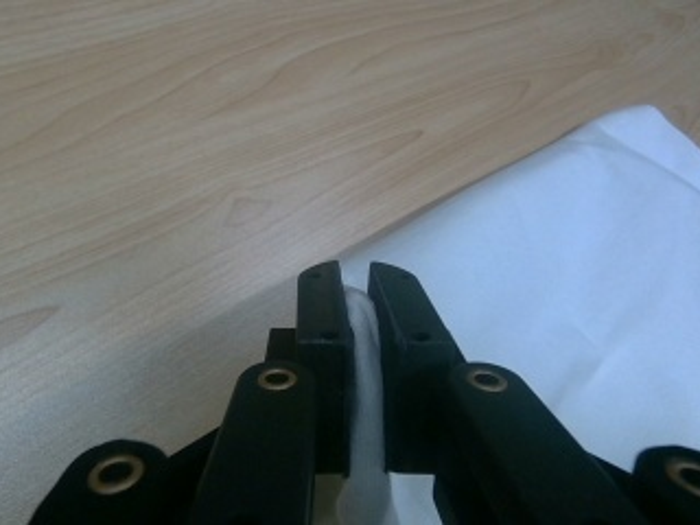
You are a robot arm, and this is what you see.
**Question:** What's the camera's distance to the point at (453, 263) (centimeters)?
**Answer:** Roughly 18.5 centimetres.

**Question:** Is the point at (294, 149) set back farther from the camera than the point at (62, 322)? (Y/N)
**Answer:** Y.

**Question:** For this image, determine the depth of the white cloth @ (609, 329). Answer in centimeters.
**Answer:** Roughly 19.6 centimetres.

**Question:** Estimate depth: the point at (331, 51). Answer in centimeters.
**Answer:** Roughly 24.6 centimetres.

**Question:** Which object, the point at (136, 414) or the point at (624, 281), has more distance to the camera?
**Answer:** The point at (624, 281).

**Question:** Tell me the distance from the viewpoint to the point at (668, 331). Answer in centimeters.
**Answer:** Roughly 20.6 centimetres.

